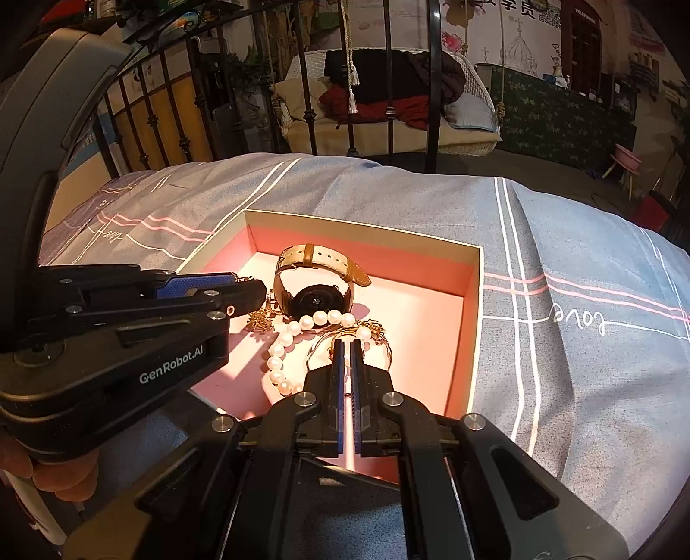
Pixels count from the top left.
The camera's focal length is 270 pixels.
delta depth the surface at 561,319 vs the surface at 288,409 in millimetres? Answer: 76 mm
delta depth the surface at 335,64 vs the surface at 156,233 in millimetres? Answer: 817 mm
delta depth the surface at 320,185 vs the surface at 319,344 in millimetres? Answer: 148 mm
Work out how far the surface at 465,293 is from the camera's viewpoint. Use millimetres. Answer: 186 mm
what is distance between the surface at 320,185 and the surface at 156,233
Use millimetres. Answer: 226 mm
